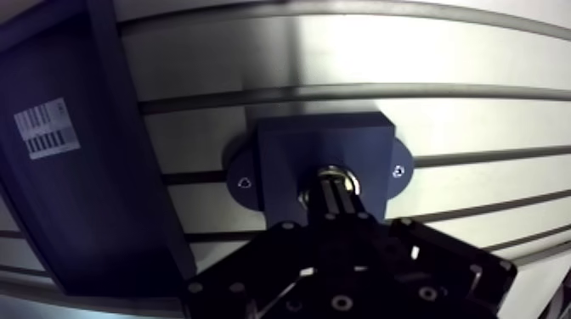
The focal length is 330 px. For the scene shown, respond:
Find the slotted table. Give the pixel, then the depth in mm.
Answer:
(475, 67), 174 mm

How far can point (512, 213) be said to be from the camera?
0.23 m

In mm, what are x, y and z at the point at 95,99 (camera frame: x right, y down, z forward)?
(-107, -38, 173)

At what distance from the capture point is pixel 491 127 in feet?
0.64

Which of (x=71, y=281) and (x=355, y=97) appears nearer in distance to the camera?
(x=355, y=97)

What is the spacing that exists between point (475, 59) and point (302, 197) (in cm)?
14.2

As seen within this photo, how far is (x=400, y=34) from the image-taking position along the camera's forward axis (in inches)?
6.54

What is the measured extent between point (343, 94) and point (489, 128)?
11.4 centimetres

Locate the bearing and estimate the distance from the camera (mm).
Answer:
[351,181], 171 mm

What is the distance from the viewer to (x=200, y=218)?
222 millimetres

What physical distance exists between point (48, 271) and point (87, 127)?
0.438 feet

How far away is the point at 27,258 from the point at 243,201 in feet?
0.78

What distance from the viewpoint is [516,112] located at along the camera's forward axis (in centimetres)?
18.8

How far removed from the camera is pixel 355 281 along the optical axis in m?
0.09

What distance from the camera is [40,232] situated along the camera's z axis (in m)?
0.21

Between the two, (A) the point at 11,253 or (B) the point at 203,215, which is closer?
(B) the point at 203,215

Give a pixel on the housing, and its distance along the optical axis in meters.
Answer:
(296, 153), 0.172 meters

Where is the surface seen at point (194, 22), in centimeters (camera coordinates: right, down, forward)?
(-4.3, -7.7, 16.3)

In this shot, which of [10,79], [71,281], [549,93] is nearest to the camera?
[10,79]

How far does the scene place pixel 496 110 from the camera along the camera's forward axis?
188 mm
